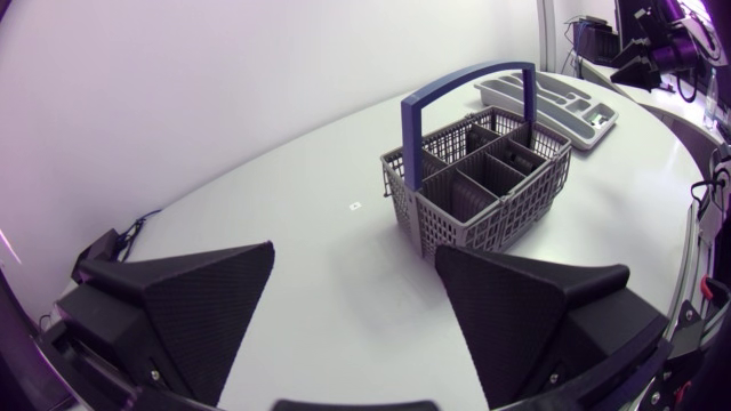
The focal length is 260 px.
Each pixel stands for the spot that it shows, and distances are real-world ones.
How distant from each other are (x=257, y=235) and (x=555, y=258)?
1.553ft

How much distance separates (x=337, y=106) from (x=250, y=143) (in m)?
0.275

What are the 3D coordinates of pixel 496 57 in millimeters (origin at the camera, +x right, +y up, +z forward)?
(623, 568, 916)

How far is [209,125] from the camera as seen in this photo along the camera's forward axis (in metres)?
0.602

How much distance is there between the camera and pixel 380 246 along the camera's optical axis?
0.357 metres

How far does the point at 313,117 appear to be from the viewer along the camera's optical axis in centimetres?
72.7

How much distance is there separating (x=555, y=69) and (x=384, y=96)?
753mm

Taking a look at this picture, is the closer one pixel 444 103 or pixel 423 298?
pixel 423 298

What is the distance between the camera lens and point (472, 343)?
7.3cm

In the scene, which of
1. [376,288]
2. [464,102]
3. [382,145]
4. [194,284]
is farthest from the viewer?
[464,102]

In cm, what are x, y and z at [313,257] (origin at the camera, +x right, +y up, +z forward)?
(-6.1, -10.5, 37.0)

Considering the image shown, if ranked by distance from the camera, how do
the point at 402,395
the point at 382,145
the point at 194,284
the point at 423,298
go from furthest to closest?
the point at 382,145
the point at 423,298
the point at 402,395
the point at 194,284

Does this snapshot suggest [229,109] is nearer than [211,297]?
No

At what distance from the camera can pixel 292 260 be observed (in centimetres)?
37.4

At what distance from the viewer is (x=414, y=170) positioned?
0.240 meters

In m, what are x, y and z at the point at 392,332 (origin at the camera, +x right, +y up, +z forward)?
(0.042, -0.164, 0.255)

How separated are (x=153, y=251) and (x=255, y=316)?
389mm

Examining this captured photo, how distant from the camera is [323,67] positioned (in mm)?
668

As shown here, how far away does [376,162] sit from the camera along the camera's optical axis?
0.523 meters

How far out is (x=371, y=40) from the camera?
682 millimetres

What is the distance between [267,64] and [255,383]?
676 millimetres

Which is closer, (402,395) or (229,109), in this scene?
(402,395)

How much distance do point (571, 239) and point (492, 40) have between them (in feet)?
3.172
